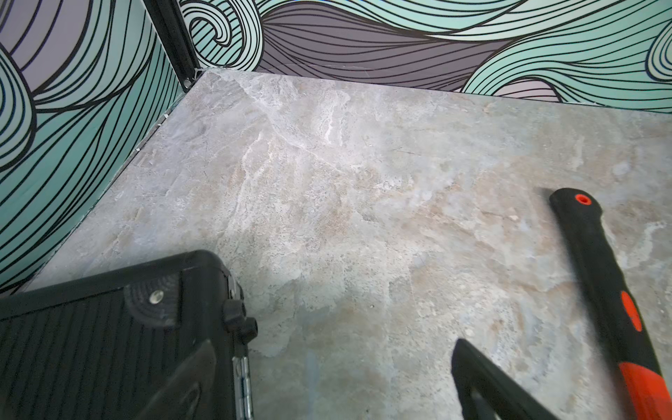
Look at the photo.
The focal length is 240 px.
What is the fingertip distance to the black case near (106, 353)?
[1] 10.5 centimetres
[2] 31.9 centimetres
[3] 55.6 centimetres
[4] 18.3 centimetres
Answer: 1
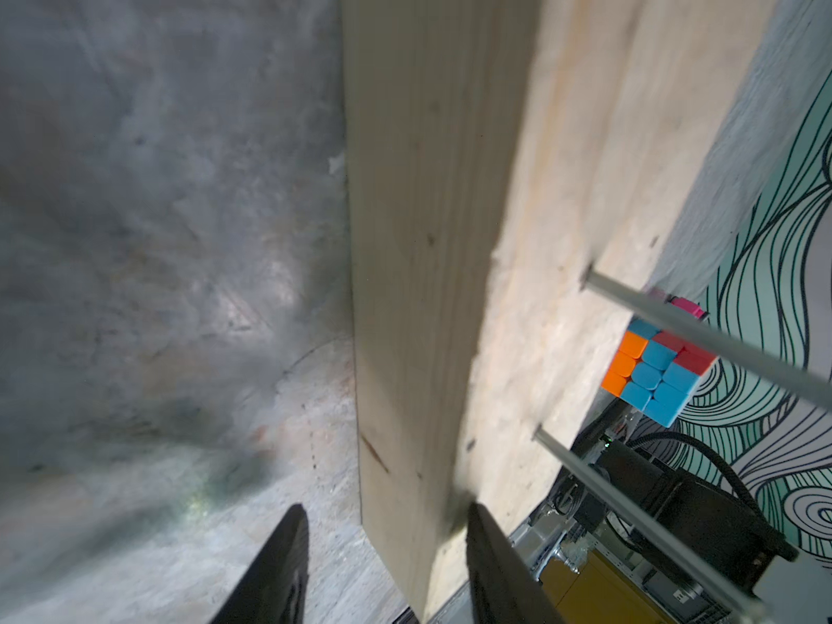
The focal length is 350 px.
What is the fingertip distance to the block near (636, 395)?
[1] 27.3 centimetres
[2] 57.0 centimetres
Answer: 1
